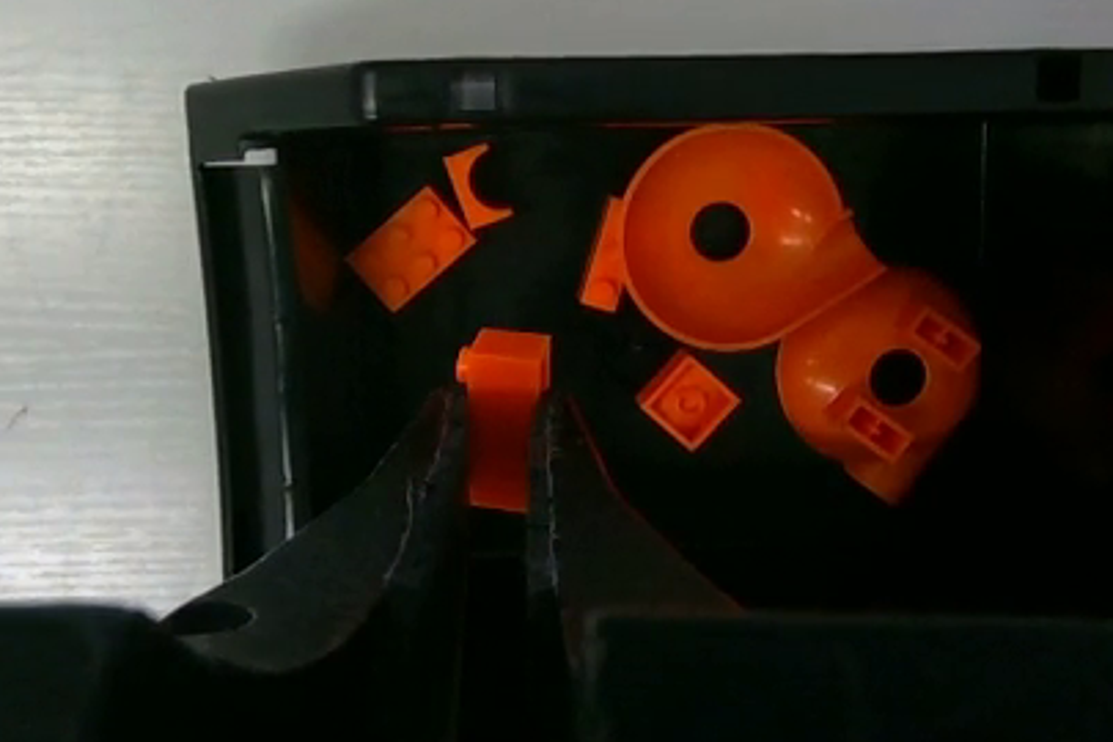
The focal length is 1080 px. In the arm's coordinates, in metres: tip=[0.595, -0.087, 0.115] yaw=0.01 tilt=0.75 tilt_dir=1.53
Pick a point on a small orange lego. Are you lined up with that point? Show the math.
Small orange lego: at (504, 369)
Spot straight below the gripper: (502, 416)
Gap right in the picture ≈ 0.000 m
Gap up in the picture ≈ 0.007 m
Picture right, in the arm's axes = (cos(yaw), sin(yaw)) = (cos(0.01), sin(0.01)) = (1.000, 0.010)
Picture up, in the arm's axes = (-sin(yaw), cos(yaw)) = (-0.010, 1.000)
Move = gap right · picture right + gap up · picture up = 0.000 · (1.000, 0.010) + 0.007 · (-0.010, 1.000) = (0.000, 0.007) m
Goal = tip + move = (0.595, -0.087) + (0.000, 0.007) = (0.595, -0.080) m
Distance to move = √(0.000² + 0.007²) = 0.007 m
Lined up (within 0.02 m)? 0.007 < 0.02, so yes
